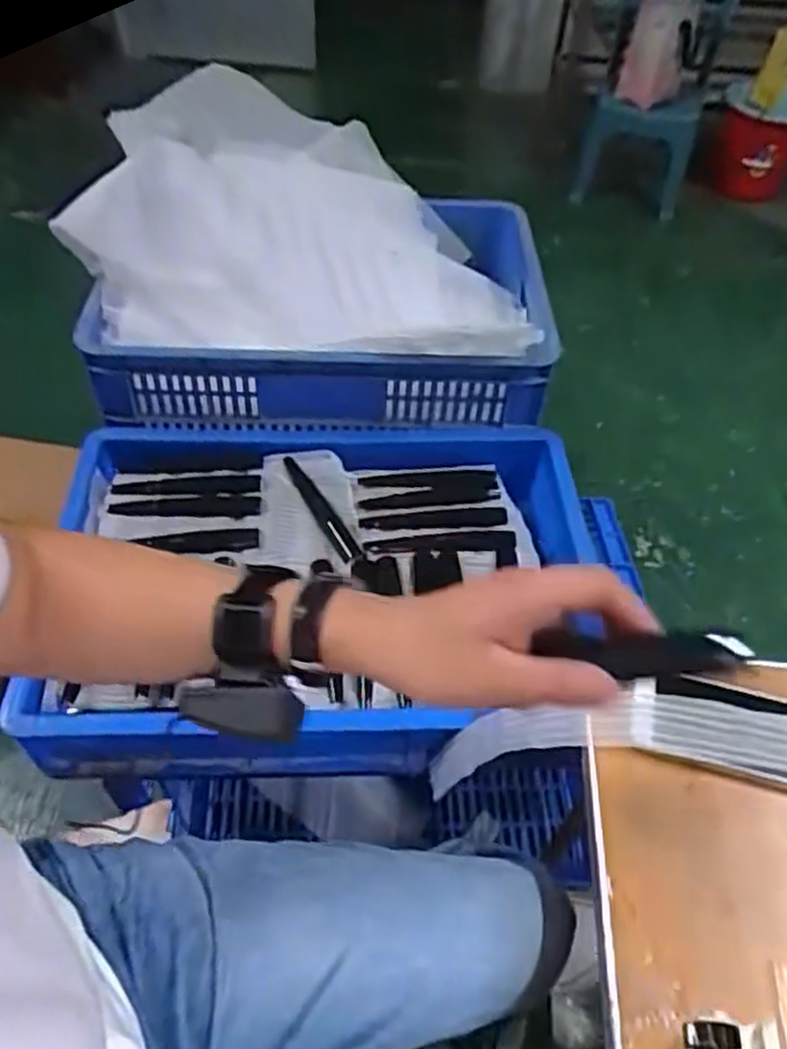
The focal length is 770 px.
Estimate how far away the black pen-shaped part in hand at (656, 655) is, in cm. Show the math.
Edges: (530, 653), (754, 657)
Actual span ~ 11.3 cm
Apparent span = sqrt((754 - 530)**2 + (657 - 653)**2) = 224 px
Depth = focal length * actual span / apparent span = 770 * 11.3 / 224 = 38.8 cm
